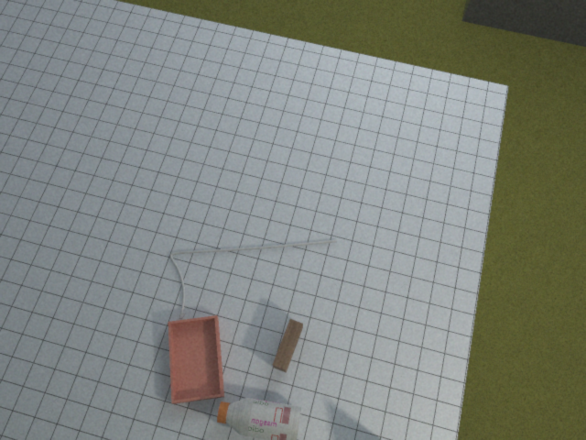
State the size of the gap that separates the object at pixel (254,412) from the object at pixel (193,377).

0.9 cm.

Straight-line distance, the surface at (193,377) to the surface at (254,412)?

12.4 cm.

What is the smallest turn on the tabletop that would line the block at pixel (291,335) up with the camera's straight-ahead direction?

21°.

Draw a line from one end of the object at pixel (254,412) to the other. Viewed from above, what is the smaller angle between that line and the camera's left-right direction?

9°.

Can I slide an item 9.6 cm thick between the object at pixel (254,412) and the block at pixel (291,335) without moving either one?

No.

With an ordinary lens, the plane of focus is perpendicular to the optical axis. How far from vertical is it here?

68°.

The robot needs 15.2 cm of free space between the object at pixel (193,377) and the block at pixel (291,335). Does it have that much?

No.

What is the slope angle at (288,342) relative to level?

1°.

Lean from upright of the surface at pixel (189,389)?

90°.

